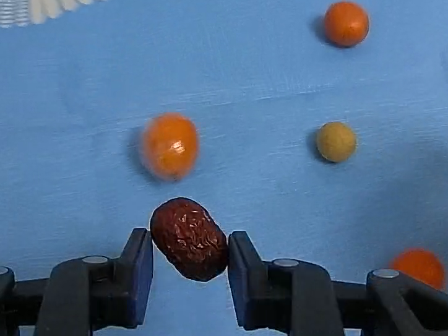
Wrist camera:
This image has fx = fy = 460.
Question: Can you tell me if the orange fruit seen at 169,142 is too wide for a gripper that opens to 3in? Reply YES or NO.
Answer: NO.

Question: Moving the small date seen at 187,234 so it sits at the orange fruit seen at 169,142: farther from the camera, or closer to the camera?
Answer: farther

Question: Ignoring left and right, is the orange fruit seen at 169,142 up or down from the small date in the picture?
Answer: up

